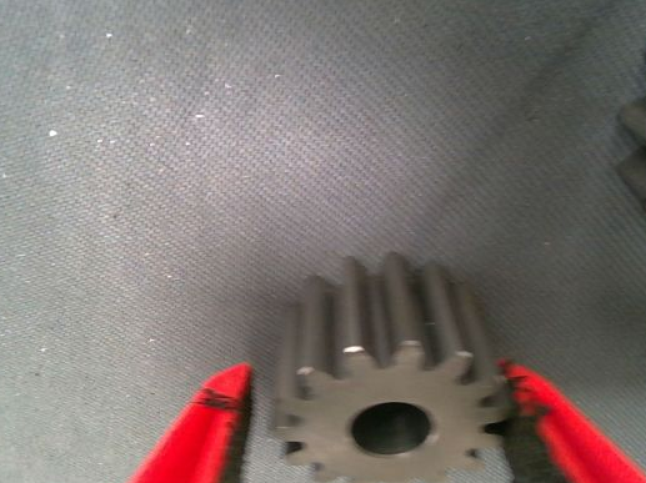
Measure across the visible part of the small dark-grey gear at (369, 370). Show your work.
Physical span ~ 3.6 cm
Opposite edges: (279, 365), (502, 378)
Span in the image = sqrt((502 - 279)**2 + (378 - 365)**2) = 223 px
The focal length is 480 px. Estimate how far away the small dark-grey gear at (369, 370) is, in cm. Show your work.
Depth = focal length * physical span / span in the image = 480 * 3.6 / 223 = 7.7 cm
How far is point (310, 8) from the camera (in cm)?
6.7
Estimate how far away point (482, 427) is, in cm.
8.2
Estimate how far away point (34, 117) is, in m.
0.075
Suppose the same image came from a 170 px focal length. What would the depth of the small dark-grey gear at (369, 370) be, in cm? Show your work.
Depth = focal length * physical span / span in the image = 170 * 3.6 / 223 = 2.7 cm
